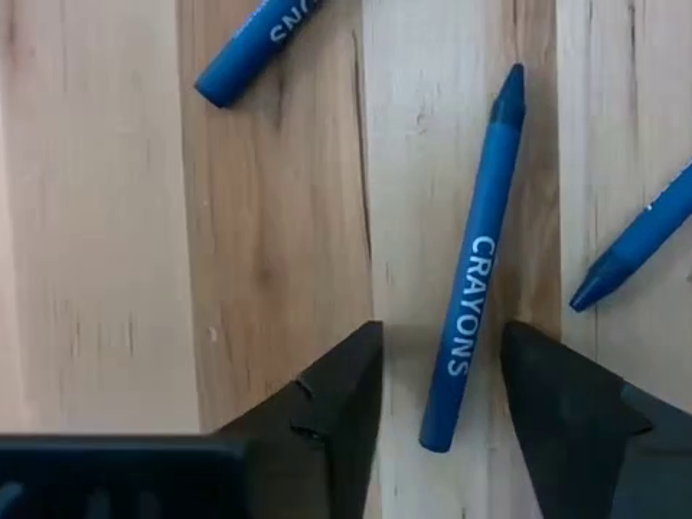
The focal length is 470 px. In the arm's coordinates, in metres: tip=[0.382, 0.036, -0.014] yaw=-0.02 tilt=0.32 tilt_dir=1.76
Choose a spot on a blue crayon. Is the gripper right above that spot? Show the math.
Blue crayon: pixel (470, 274)
Going straight down, the gripper lands at: (451, 345)
Gap right in the picture ~ 0.004 m
Gap up in the picture ~ 0.017 m
Picture right, in the arm's axes = (cos(yaw), sin(yaw)) = (cos(-0.02), sin(-0.02)) = (1.000, -0.020)
Picture up, in the arm's axes = (-sin(yaw), cos(yaw)) = (0.020, 1.000)
Move = gap right * picture right + gap up * picture up = 0.004 * (1.000, -0.020) + 0.017 * (0.020, 1.000) = (0.004, 0.017) m
Target = tip + move = (0.382, 0.036) + (0.004, 0.017) = (0.386, 0.053) m
Distance to move = sqrt(0.004**2 + 0.017**2) = 0.017 m
Lined up (within 0.02 m)? 0.017 < 0.02, so yes
